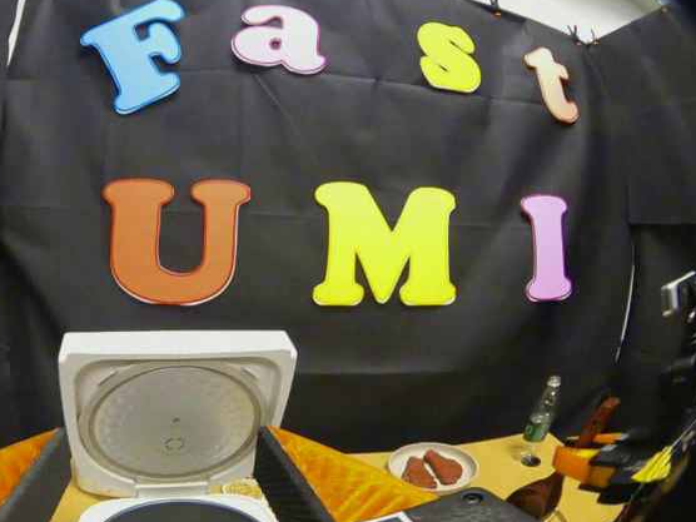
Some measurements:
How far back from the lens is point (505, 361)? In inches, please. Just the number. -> 38.0
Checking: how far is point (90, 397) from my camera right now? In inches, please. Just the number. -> 11.6
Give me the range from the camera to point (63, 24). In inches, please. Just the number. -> 26.0
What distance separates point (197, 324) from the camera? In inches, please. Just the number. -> 31.7
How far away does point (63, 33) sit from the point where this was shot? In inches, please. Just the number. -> 26.1
